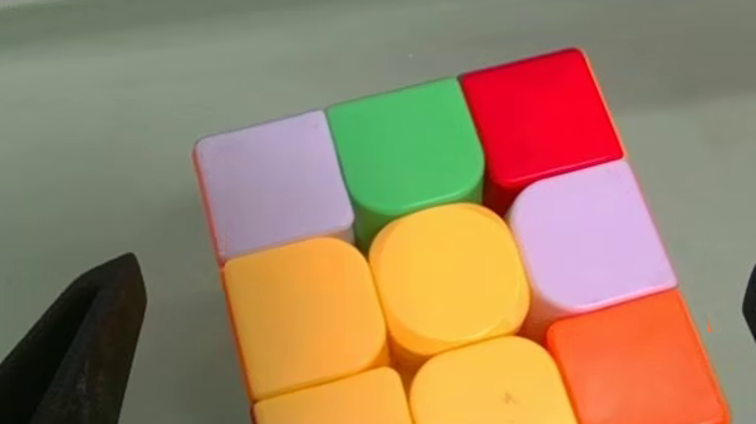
From the image, the width of the cube at pixel 448,304 is estimated at 19 millimetres.
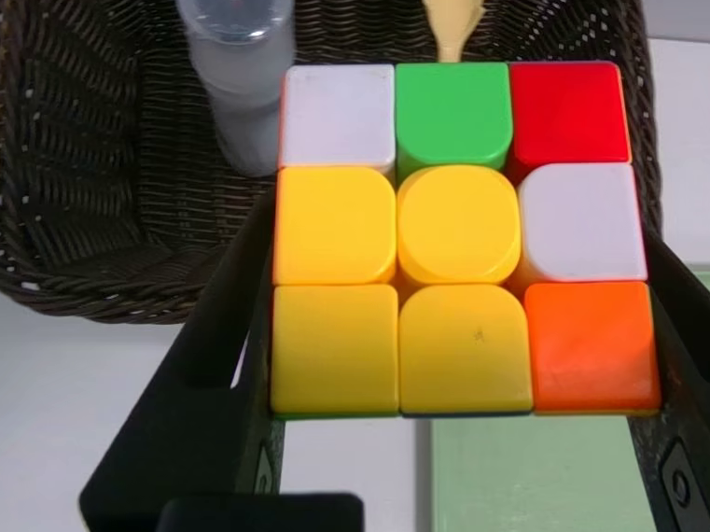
From the image, the width of the multicoloured puzzle cube at pixel 457,238 is estimated at 61 millimetres.
